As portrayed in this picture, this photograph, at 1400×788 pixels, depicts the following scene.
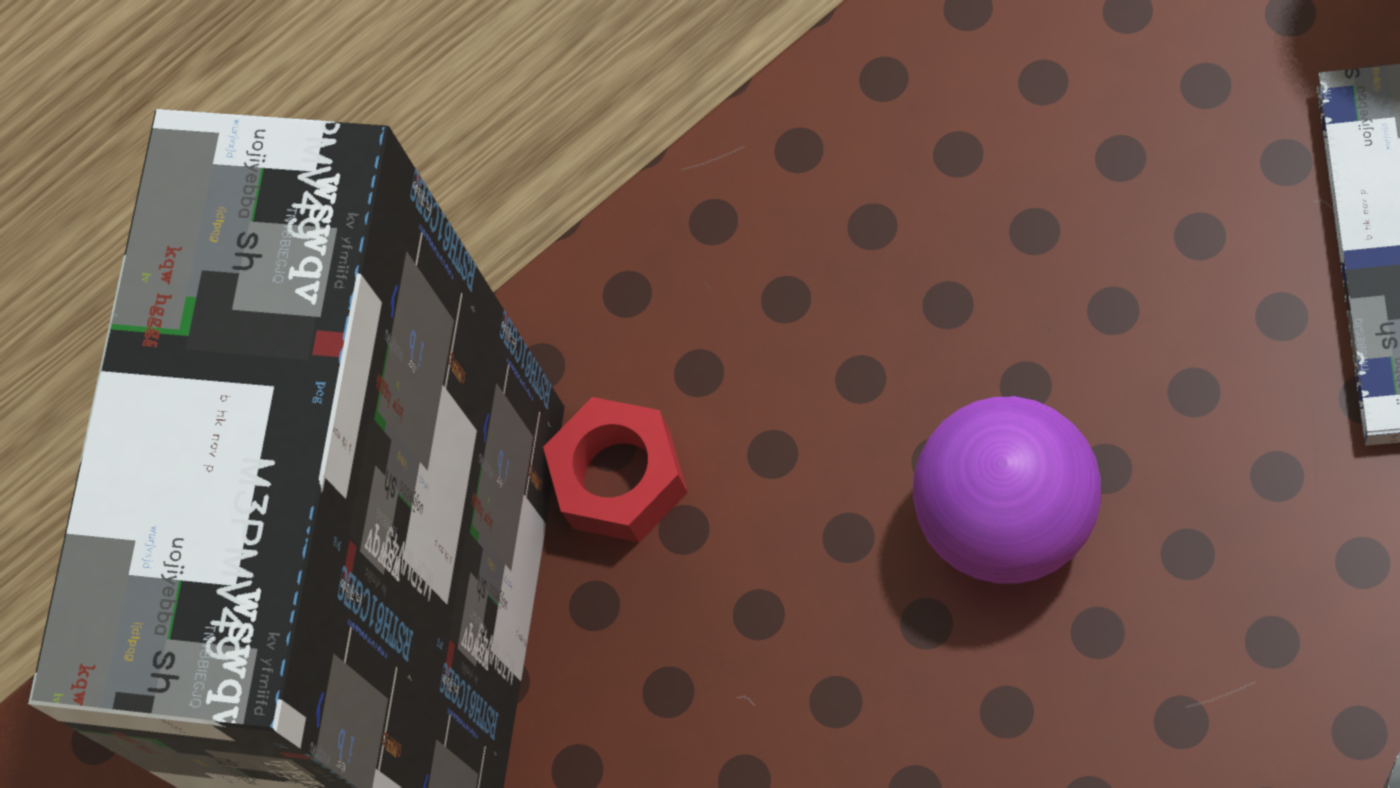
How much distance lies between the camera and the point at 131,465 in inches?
26.52

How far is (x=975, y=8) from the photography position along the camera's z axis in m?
0.928

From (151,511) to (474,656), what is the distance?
170 millimetres

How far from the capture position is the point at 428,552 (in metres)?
0.761

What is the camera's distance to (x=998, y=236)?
35.48 inches

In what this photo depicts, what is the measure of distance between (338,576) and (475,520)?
12.5 cm

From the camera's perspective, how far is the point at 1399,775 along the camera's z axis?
2.370 ft

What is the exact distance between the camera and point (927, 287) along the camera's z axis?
89.9cm

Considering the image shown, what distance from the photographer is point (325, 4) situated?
2010 mm

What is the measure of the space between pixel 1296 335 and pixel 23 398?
1258 millimetres

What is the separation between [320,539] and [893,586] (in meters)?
0.254

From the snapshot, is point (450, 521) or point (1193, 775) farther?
point (1193, 775)

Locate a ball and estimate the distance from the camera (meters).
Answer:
(1007, 490), 0.816 meters

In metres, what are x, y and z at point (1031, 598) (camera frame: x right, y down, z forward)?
(0.103, 0.063, 0.862)

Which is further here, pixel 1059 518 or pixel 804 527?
pixel 804 527

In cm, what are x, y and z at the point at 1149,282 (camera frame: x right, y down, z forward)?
(14.3, -3.6, 88.9)

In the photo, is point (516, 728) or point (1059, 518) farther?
point (516, 728)

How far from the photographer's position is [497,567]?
2.743ft
